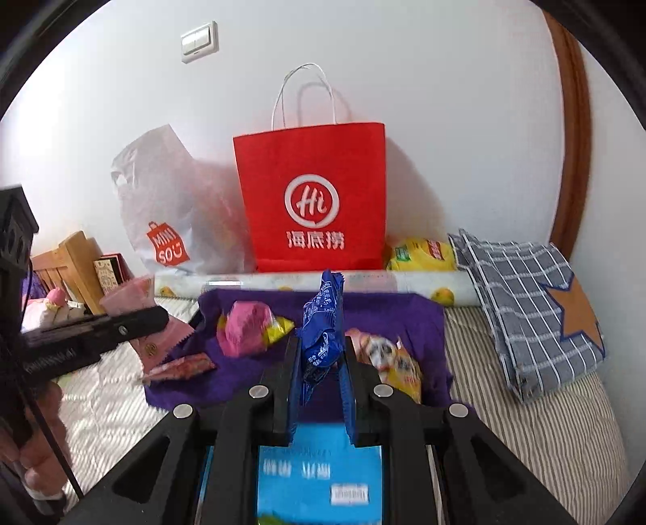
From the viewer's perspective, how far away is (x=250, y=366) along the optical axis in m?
0.297

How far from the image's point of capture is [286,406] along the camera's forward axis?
0.241 feet

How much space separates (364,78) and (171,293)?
0.535 meters

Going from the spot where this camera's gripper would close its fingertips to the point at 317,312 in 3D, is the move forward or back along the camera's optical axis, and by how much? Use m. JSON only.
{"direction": "back", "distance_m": 0.020}

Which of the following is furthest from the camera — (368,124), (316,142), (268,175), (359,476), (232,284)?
(232,284)

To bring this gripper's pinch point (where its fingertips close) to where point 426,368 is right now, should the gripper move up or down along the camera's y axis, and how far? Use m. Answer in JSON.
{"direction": "down", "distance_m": 0.060}

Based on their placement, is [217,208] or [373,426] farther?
[217,208]

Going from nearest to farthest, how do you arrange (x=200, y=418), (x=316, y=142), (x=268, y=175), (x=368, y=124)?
1. (x=200, y=418)
2. (x=368, y=124)
3. (x=316, y=142)
4. (x=268, y=175)

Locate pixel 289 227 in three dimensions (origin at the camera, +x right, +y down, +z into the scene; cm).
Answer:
(-4.8, -8.7, 39.8)

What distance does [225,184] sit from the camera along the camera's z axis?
1.538 ft

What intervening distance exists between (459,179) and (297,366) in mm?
476

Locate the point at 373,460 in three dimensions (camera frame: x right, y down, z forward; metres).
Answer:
(0.041, 0.132, 0.145)

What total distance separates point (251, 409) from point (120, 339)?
0.370 feet

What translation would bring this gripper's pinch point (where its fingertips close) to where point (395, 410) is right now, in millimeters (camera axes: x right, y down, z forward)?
(23, 4, -61)

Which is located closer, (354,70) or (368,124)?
(368,124)

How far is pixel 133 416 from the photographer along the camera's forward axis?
0.220 meters

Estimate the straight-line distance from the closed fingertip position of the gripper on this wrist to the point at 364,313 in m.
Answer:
0.238

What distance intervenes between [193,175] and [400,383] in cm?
43.4

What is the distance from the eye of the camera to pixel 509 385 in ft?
0.728

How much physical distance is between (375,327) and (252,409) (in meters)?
0.286

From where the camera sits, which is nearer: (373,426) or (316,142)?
(373,426)

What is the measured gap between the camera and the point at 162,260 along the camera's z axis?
0.424m

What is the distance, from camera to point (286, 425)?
0.066 metres

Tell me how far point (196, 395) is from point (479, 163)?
0.600 m

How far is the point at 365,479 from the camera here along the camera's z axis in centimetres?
13.2

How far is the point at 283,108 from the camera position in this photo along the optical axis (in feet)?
1.221

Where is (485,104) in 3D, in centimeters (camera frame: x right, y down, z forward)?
(31.5, -33.1, 29.7)
